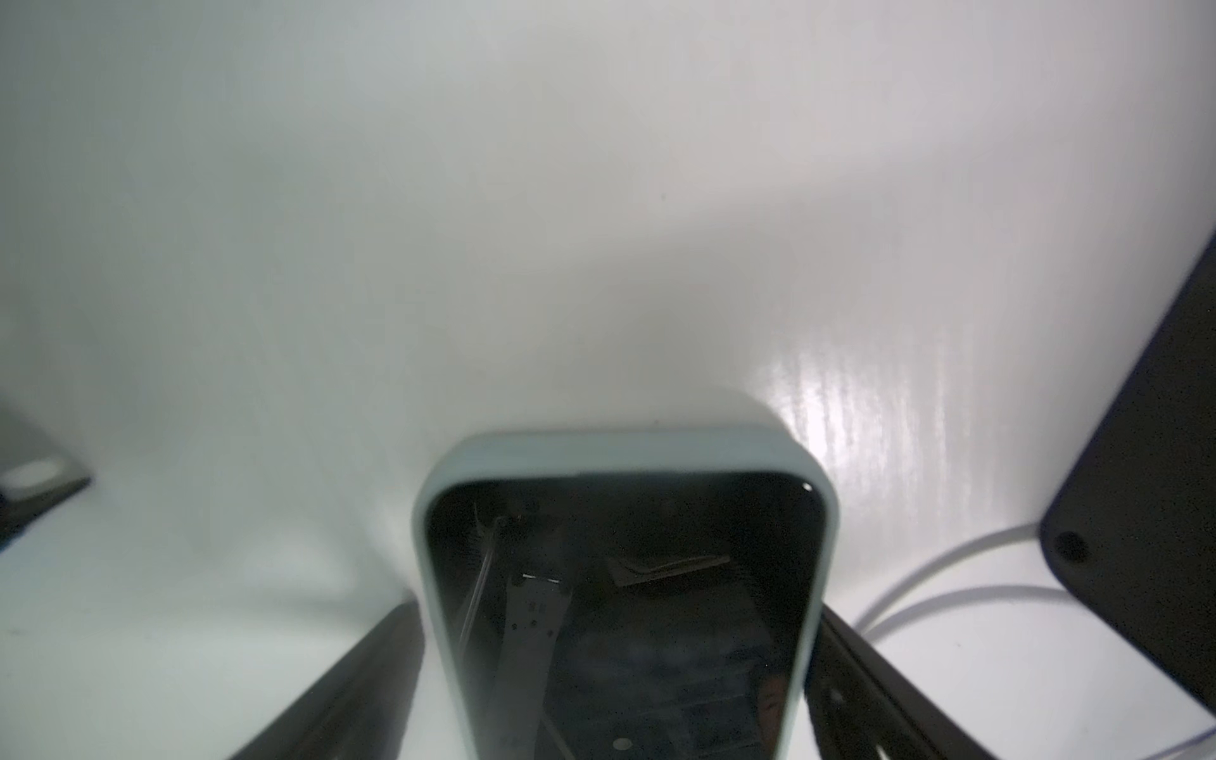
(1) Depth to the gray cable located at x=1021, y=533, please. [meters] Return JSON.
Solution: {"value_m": 0.089}
